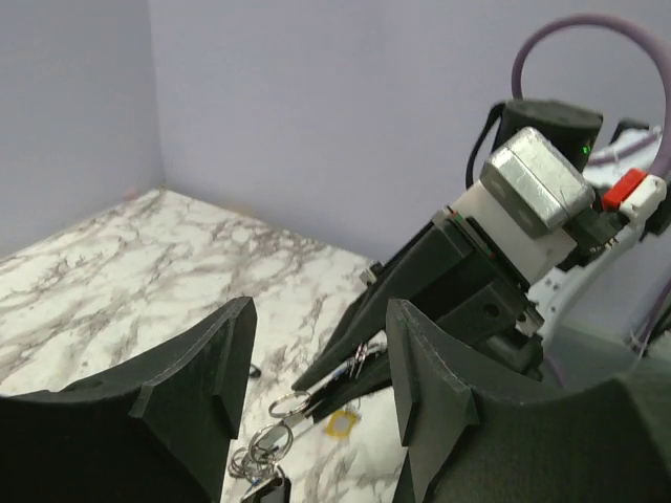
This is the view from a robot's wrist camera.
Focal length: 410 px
Question: checking depth order, the spot at (11, 259) or the spot at (397, 288) nearer the camera?
Answer: The spot at (397, 288).

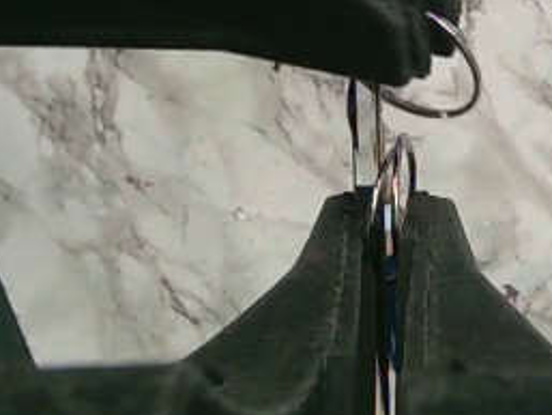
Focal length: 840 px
Question: checking depth order, the spot at (286, 330) or the spot at (207, 3) nearer the camera?
Answer: The spot at (286, 330).

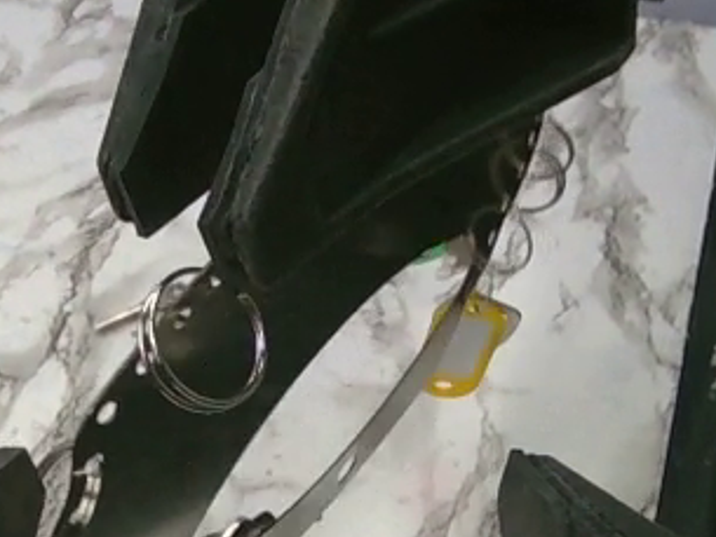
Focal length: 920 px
Question: checking depth order, the spot at (343, 123) or the spot at (534, 31) nearer the camera?
Answer: The spot at (343, 123).

